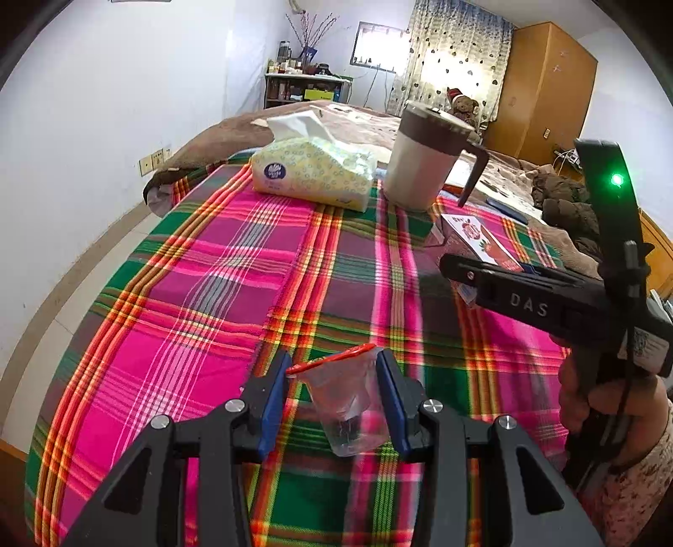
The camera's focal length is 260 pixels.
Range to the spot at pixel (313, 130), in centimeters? 25.5
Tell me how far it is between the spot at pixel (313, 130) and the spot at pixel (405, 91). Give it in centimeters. 236.4
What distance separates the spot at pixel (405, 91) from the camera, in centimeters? 179.5
